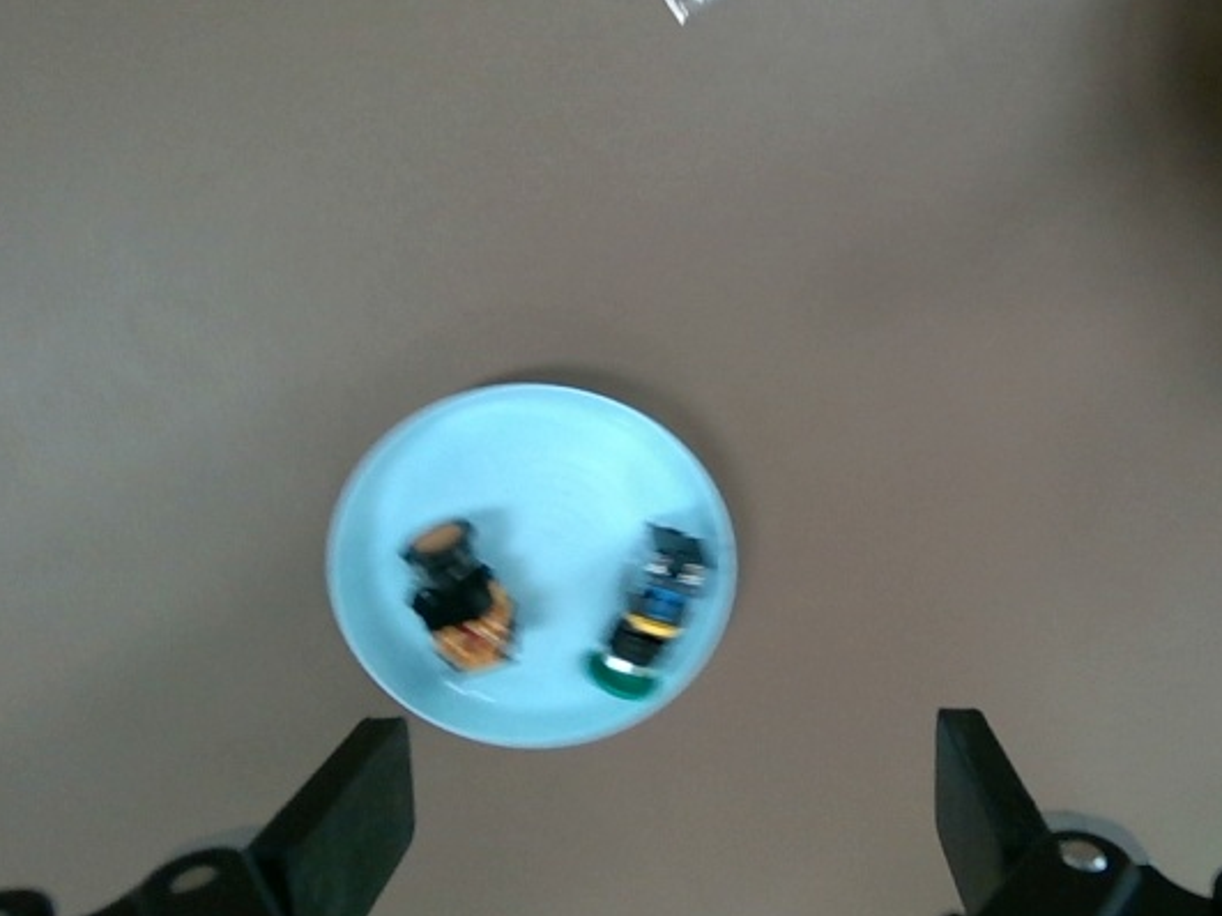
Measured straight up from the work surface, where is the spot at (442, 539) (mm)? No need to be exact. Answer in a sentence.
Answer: Measured up from the work surface, the spot at (442, 539) is at 20 millimetres.
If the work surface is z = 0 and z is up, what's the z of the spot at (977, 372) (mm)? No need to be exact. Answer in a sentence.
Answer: The spot at (977, 372) is 0 millimetres above the work surface.
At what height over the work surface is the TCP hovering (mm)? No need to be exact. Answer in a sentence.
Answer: The tool tip's height over the work surface is 269 millimetres.
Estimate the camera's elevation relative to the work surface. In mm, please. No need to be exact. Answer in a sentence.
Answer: The camera is 412 millimetres above the work surface.
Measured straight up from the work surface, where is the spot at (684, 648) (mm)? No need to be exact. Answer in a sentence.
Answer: The spot at (684, 648) is 20 millimetres above the work surface.
